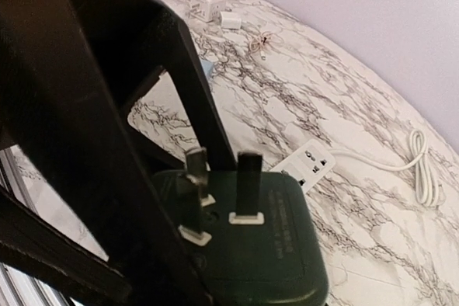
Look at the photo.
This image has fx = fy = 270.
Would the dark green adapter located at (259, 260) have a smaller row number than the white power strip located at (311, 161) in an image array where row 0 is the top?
no

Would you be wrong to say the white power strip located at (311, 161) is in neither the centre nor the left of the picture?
no

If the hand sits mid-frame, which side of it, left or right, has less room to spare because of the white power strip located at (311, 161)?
right

